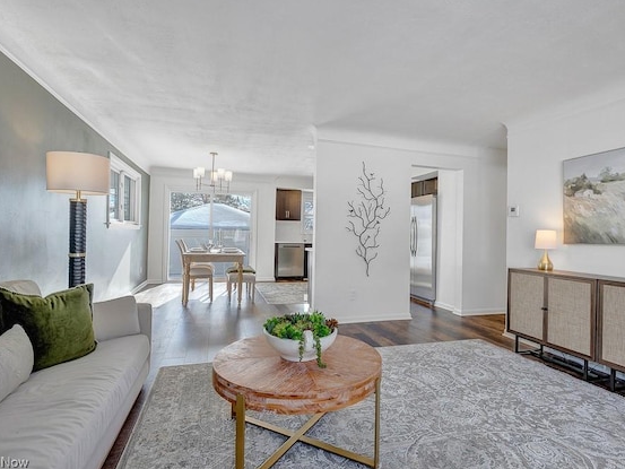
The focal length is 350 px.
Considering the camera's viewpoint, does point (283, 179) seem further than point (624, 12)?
Yes

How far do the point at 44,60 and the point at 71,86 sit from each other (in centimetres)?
49

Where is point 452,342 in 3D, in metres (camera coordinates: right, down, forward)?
(1.43, 1.10, 3.51)

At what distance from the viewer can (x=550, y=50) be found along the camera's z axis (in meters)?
2.37

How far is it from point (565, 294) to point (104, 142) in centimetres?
527

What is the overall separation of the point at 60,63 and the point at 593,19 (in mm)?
3729

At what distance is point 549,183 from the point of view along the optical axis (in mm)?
3488

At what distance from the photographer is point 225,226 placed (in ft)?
25.9

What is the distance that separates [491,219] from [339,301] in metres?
2.54

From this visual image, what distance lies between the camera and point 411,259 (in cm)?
585

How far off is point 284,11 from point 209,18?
471mm

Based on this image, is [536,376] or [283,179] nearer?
[536,376]

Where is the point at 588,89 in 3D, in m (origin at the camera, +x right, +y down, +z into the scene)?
(2.39, -1.25, 2.94)

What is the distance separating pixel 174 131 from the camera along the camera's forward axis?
4.70m

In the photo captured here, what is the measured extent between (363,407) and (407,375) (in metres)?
0.65

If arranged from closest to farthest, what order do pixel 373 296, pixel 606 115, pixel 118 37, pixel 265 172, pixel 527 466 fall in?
pixel 527 466 → pixel 118 37 → pixel 606 115 → pixel 373 296 → pixel 265 172

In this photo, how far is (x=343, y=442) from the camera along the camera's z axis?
1814 millimetres

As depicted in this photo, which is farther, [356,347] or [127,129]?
[127,129]

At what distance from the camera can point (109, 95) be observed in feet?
11.4

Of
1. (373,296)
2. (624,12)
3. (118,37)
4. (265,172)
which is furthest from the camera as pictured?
(265,172)

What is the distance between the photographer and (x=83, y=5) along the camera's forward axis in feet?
6.84

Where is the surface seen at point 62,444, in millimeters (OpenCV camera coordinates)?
(-807, 682, 1176)

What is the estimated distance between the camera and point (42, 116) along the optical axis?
2.94 metres
